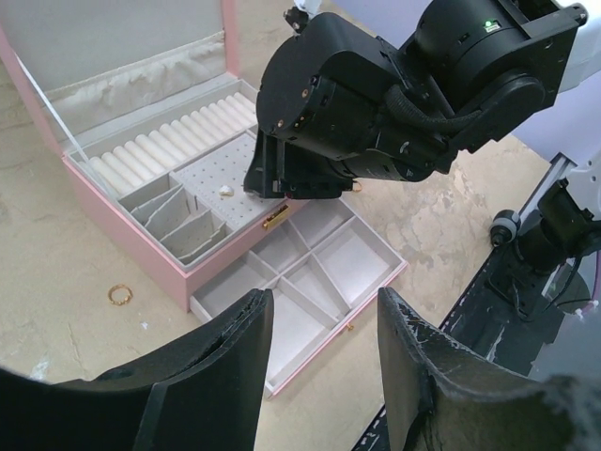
Input: Pixel (503,163) — depth?
A. 681 millimeters
B. 1345 millimeters
Output: A
Input: Camera-to-pixel (506,225) range?
A. 118 millimeters
B. 255 millimeters
C. 548 millimeters
D. 1178 millimeters
Output: C
Input: Checking: how far is pixel (315,38) from pixel (464,311)?
A. 762 millimeters
B. 400 millimeters
Output: B
Input: Compute the norm of the vector from pixel (146,343) to pixel (442,60).
A. 351 millimeters
B. 247 millimeters
C. 174 millimeters
Output: A
Input: Pixel (146,343) — depth?
A. 1133 millimeters
B. 670 millimeters
C. 397 millimeters
Output: C
Input: More than 500 millimeters between the camera and pixel (442,60)?
A. Yes
B. No
Output: B
